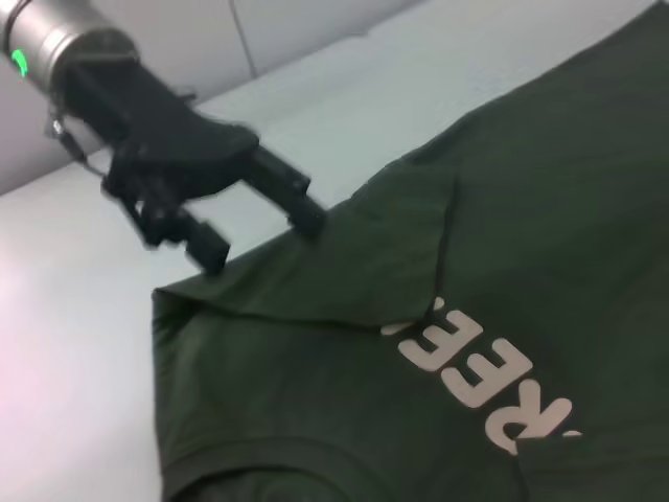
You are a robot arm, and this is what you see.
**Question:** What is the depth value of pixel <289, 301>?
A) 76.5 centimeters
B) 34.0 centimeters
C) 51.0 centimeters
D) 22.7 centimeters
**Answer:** C)

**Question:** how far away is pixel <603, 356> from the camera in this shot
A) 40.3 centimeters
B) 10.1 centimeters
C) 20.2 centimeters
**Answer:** A)

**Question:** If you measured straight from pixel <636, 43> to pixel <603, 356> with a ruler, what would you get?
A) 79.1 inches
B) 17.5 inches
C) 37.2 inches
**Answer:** B)

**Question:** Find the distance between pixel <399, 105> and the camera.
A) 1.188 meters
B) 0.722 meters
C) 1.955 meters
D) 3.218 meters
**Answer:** B)

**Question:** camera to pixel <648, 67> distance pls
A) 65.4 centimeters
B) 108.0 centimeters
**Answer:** A)

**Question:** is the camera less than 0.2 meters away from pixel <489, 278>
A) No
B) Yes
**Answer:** A)

